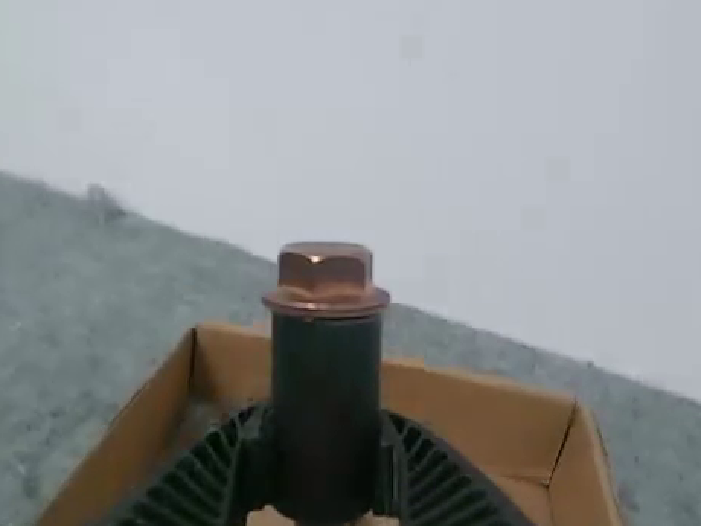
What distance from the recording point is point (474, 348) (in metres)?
0.410

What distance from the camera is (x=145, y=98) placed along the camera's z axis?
43.9cm

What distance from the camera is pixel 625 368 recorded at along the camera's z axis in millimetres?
404

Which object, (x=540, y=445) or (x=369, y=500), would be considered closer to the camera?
(x=369, y=500)

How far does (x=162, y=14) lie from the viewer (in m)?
0.410

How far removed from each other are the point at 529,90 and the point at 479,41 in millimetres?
36

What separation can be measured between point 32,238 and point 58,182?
7.1 cm

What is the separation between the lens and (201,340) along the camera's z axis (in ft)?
1.048

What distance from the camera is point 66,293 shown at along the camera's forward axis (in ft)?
1.269

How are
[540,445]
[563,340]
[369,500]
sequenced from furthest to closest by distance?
1. [563,340]
2. [540,445]
3. [369,500]

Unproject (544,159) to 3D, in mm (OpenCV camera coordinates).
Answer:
(103, -55, 368)

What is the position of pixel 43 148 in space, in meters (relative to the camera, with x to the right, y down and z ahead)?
(-0.217, -0.081, 0.488)

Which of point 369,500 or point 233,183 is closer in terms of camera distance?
point 369,500

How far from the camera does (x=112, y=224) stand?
0.470m

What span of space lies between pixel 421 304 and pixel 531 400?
149 mm

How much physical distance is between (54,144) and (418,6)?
10.87 inches

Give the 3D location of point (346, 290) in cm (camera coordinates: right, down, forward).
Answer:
(-0.1, 0.4, 10.8)

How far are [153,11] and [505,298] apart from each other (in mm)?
269

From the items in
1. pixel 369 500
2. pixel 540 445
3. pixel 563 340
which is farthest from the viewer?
pixel 563 340

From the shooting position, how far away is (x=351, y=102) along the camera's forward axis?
1.290ft

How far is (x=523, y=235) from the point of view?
1.282ft

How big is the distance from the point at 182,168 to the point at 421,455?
379 millimetres

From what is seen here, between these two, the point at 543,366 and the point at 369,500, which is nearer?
the point at 369,500
